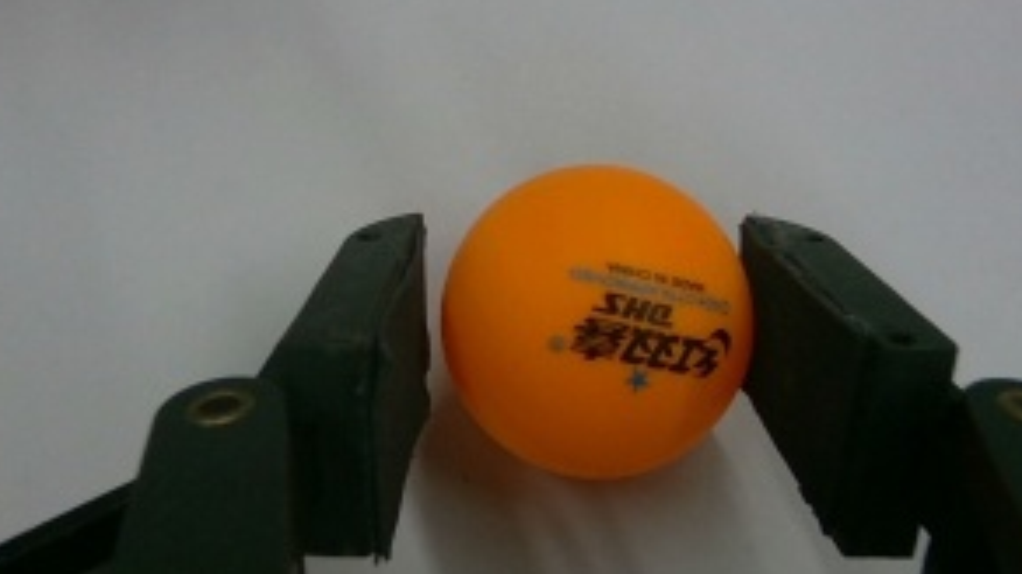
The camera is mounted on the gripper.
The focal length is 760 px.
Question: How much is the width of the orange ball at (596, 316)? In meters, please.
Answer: The breadth of the orange ball at (596, 316) is about 0.03 m.

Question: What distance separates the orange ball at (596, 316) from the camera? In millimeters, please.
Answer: Seen from the camera, the orange ball at (596, 316) lies at a depth of 68 mm.

